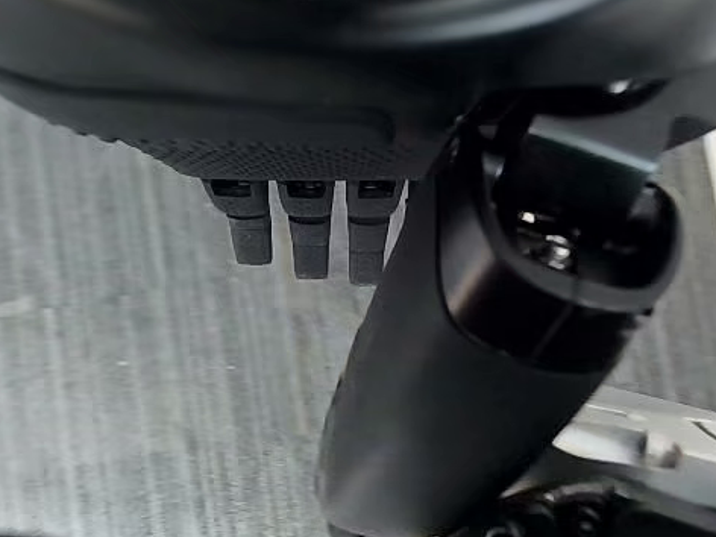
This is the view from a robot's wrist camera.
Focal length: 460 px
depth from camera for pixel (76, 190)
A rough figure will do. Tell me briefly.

The distance from the camera to pixel (76, 190) is 0.58 m.

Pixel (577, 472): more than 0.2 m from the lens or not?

No.

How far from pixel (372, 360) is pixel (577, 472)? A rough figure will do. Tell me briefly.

The real-world distance between pixel (577, 472) and pixel (372, 360) is approximately 0.04 m.

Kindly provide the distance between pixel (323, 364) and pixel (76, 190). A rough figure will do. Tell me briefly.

As the crow flies, pixel (323, 364) to pixel (76, 190) is 0.38 m.

